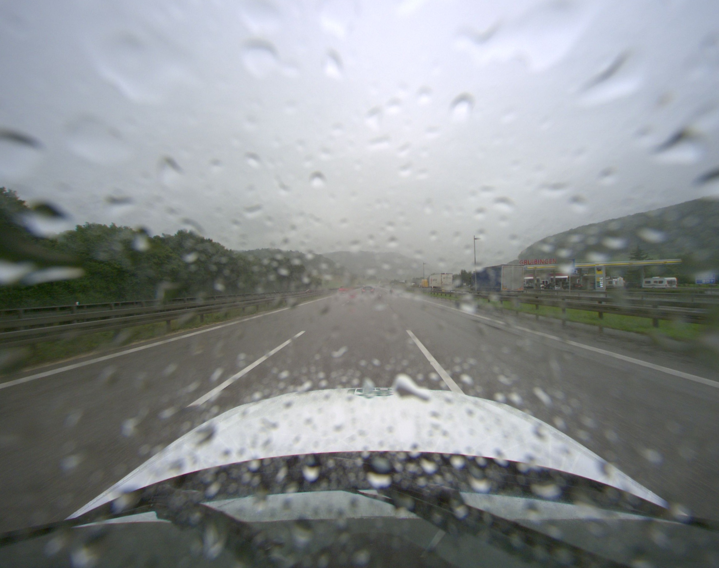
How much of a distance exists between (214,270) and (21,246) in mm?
26437

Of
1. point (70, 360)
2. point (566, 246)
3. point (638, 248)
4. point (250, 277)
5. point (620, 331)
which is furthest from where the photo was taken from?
point (638, 248)

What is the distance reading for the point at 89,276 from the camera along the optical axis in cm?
3071

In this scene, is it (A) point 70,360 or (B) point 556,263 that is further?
(B) point 556,263

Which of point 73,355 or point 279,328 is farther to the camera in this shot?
point 279,328

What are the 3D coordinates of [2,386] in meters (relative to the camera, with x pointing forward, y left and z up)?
(4.58, 5.73, -1.63)

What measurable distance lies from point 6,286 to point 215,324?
2546 cm

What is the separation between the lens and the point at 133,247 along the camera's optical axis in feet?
123

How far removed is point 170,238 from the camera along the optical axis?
48.8 metres

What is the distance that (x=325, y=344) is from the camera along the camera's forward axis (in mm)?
7125

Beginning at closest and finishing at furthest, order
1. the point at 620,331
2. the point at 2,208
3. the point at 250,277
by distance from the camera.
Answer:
1. the point at 620,331
2. the point at 2,208
3. the point at 250,277

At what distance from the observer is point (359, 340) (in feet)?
24.5

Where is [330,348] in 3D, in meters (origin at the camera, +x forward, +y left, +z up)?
(6.62, 0.68, -1.54)

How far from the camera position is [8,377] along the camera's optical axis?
5.20 metres

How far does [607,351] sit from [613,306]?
5062 mm

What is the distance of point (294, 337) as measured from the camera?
27.0ft

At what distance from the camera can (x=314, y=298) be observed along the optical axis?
107ft

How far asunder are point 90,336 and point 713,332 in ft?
54.9

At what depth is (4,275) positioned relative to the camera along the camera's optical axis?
24.7m

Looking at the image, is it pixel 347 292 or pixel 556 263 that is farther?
pixel 347 292

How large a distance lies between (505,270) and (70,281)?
1824 inches

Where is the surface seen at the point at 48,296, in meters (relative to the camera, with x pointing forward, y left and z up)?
(26.82, 29.36, -1.14)

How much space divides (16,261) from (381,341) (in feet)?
114
